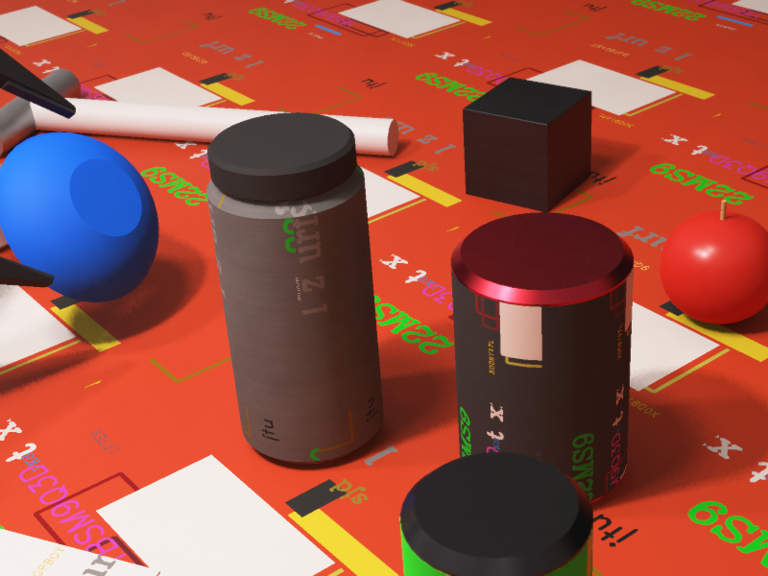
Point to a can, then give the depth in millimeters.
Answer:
(545,344), 508 millimeters

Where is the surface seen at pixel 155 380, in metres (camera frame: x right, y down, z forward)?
(-0.117, 0.047, 0.664)

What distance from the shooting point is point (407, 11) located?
1150mm

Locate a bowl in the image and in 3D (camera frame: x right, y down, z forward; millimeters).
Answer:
[79, 215], at (-153, -36, 655)

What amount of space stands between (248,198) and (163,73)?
557 millimetres

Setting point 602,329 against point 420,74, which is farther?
point 420,74

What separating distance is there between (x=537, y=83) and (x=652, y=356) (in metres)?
0.240

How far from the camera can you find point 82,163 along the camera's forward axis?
66.7 cm

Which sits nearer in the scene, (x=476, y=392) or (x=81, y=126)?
(x=476, y=392)

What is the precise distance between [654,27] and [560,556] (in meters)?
0.804

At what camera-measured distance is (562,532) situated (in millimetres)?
344

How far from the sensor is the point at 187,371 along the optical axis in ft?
2.197

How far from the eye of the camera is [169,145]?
0.925 m

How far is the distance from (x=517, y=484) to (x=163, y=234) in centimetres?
48.3

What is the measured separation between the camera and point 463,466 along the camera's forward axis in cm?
37.1

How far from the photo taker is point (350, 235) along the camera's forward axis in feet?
1.788

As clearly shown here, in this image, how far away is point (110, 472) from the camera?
1.967 feet

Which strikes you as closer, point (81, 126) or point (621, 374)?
point (621, 374)

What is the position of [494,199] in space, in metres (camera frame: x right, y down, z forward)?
(0.069, -0.055, 0.814)
